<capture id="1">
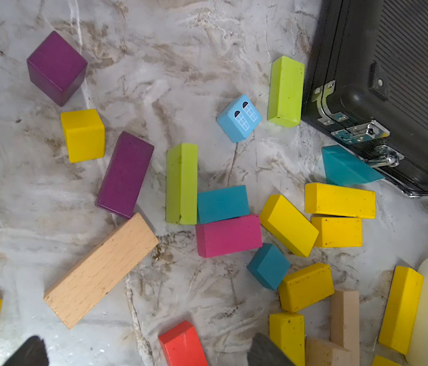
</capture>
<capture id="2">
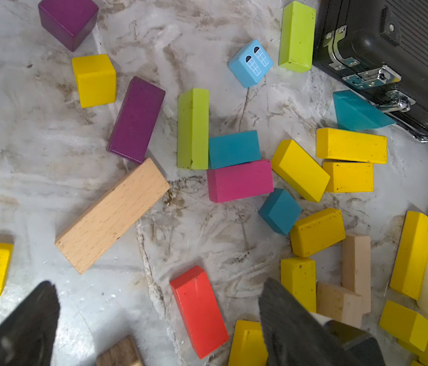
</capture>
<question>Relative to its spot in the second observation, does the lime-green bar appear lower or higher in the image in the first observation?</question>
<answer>Lower</answer>
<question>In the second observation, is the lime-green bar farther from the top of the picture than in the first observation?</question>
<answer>No</answer>
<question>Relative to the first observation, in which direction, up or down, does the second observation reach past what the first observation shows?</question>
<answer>Down</answer>
